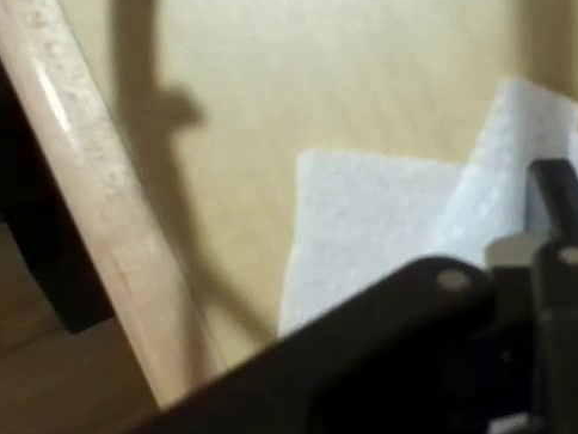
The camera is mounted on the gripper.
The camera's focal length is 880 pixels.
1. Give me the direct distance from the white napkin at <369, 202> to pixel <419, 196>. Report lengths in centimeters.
1.1 cm
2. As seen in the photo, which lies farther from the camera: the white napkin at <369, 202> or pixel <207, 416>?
the white napkin at <369, 202>
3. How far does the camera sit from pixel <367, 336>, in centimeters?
11.0 cm
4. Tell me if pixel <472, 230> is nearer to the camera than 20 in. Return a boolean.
true
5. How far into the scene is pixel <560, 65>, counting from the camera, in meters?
0.170 m
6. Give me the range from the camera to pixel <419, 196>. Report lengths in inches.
7.1 in
